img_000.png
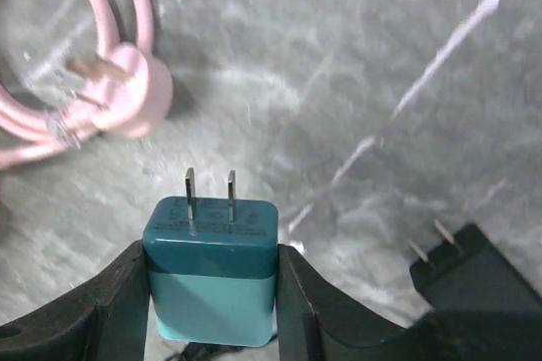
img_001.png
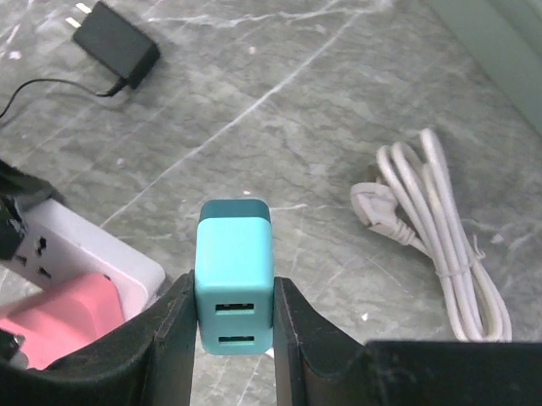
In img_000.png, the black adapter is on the right.
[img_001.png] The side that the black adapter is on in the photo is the left.
